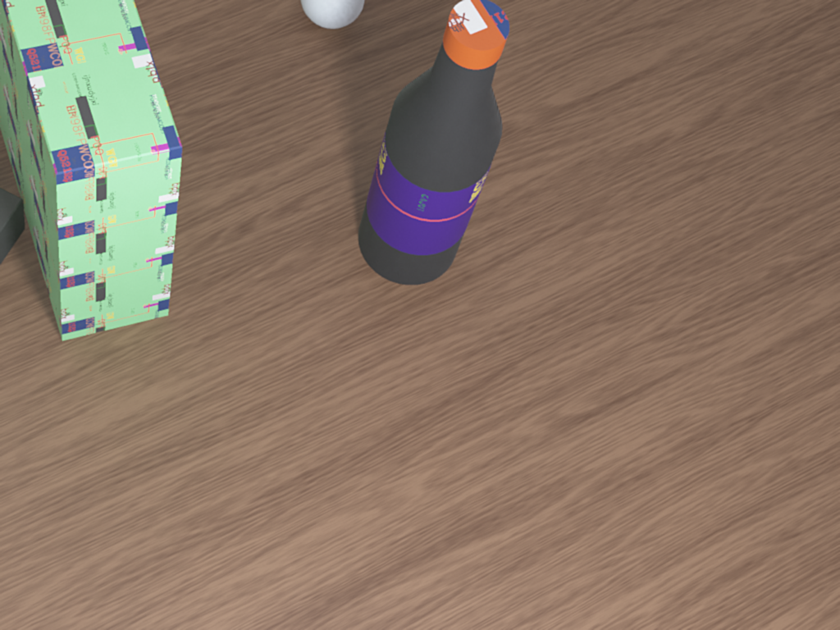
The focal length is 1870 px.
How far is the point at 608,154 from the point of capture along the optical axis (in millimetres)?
1163

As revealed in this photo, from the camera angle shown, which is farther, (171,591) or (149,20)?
(149,20)

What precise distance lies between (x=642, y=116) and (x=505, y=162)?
0.320ft

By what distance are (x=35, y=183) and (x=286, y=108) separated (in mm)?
206

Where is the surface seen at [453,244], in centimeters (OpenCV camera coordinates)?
(1.9, -4.0, 107.3)

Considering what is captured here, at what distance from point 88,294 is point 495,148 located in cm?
23.3

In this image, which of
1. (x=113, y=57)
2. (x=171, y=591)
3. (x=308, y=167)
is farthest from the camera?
(x=308, y=167)

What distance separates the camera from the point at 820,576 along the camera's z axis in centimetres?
106.6

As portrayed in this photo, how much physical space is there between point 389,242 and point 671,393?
19.0cm

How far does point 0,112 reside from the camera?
3.544 feet

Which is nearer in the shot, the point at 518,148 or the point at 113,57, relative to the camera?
the point at 113,57

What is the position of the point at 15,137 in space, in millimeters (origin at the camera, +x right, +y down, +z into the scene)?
(-223, -98, 1030)

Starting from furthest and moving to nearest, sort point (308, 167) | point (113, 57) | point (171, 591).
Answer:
point (308, 167) → point (171, 591) → point (113, 57)

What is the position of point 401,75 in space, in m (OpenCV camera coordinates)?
(-0.011, -0.149, 1.164)

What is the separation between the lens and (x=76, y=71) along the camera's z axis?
2.970 ft

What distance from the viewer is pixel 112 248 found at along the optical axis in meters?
0.97

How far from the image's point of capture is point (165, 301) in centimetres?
105.2

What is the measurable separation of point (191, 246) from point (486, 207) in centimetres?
18.0

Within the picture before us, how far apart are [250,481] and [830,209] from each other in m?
0.41

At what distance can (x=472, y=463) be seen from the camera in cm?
106.2

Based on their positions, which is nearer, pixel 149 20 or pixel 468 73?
pixel 468 73

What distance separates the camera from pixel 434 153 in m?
0.97

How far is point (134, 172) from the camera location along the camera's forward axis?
2.967 ft
